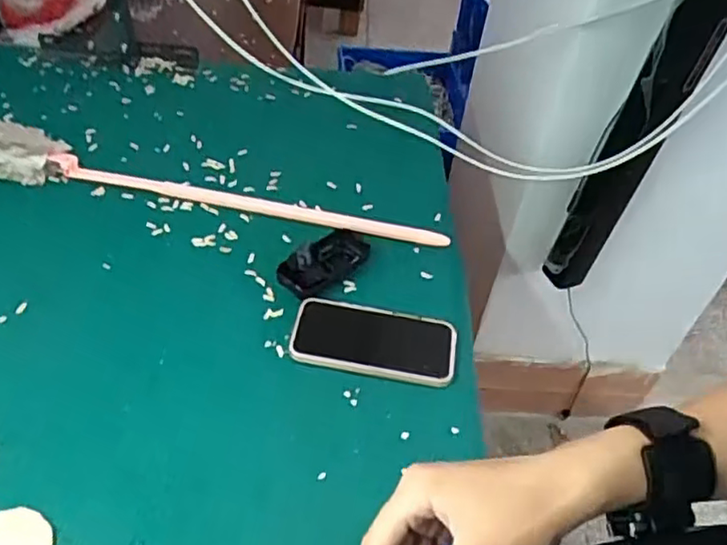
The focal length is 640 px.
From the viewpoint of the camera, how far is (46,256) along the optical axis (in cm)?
69.8

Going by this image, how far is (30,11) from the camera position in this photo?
3.272ft

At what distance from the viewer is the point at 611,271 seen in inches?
43.59

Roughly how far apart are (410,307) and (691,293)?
2.442ft

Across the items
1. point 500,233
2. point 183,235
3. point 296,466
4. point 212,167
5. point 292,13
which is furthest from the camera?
point 292,13

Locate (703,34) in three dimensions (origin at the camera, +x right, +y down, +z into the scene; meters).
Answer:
(0.396, -0.277, 0.753)

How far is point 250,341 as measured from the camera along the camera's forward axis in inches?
25.65

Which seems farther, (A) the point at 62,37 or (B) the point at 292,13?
(B) the point at 292,13

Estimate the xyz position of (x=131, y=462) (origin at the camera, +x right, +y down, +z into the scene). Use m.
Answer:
(-0.203, 0.167, 0.559)

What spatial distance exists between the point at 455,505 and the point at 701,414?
5.50 inches

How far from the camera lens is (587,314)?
119.6 cm

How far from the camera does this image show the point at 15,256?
697 mm

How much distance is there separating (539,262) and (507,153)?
0.22 m

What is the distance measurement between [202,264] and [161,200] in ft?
0.38

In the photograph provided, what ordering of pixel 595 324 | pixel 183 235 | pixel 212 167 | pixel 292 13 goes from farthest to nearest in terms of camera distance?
1. pixel 292 13
2. pixel 595 324
3. pixel 212 167
4. pixel 183 235

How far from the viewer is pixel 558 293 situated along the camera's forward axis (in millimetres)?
1136

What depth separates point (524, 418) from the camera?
145.6cm

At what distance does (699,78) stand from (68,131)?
80.6 centimetres

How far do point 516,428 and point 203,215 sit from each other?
0.98 m

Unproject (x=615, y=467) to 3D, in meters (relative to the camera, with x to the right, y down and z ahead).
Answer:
(0.127, 0.098, 0.324)

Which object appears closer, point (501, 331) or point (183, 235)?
point (183, 235)

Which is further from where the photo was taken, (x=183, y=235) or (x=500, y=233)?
(x=500, y=233)

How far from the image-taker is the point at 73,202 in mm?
770
